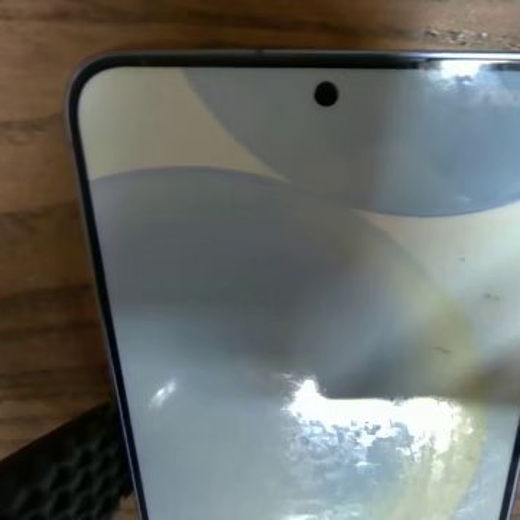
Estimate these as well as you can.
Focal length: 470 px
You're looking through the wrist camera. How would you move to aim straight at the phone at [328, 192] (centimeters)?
0 cm to the right, 5 cm up
